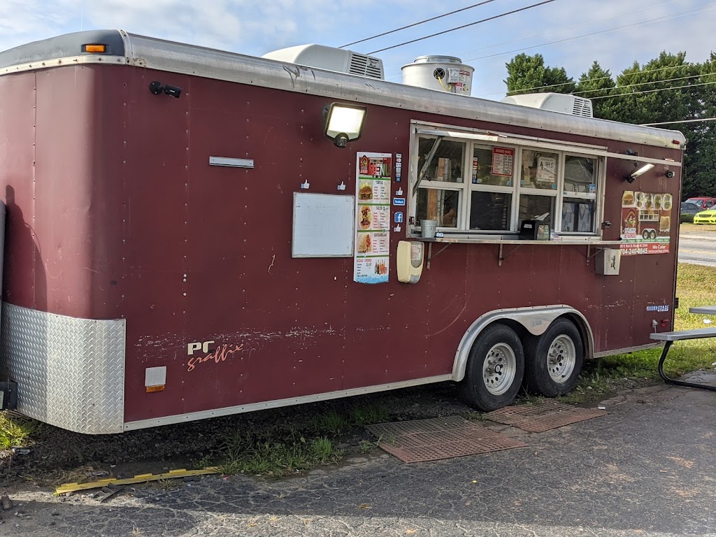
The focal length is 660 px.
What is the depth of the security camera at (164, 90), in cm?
416.4
